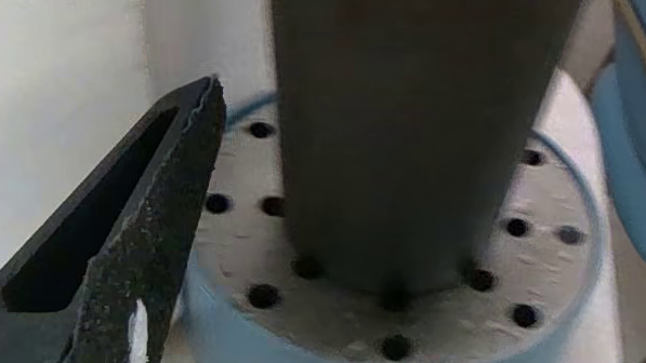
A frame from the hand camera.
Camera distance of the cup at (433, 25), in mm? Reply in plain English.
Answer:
The distance between the lens and the cup at (433, 25) is 125mm.
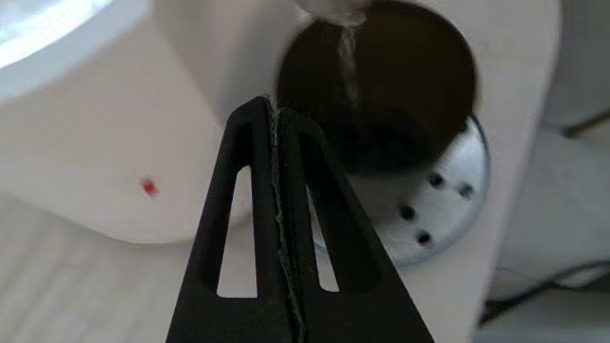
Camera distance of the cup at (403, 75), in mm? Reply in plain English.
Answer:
The distance between the lens and the cup at (403, 75) is 258mm.
